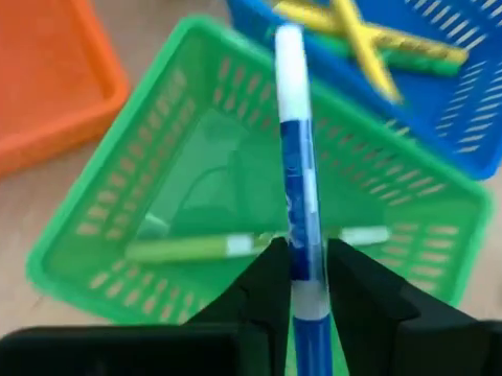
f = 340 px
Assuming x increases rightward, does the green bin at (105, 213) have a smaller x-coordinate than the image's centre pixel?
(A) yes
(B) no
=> A
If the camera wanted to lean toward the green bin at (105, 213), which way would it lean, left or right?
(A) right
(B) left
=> B
